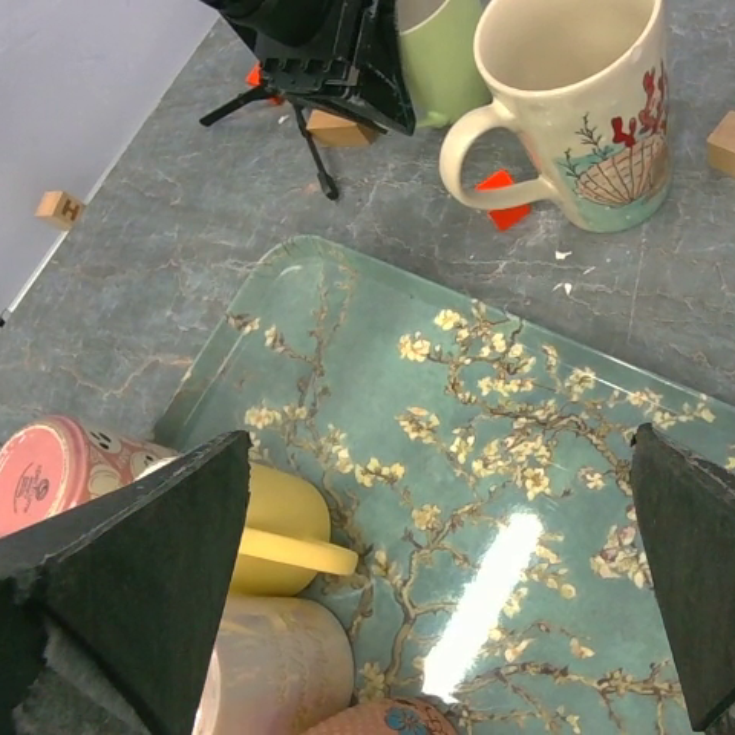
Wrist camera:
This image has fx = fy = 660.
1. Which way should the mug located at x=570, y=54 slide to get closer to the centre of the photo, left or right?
left
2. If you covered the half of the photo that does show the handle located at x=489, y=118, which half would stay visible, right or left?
left
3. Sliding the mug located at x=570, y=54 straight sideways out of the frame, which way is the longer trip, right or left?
left
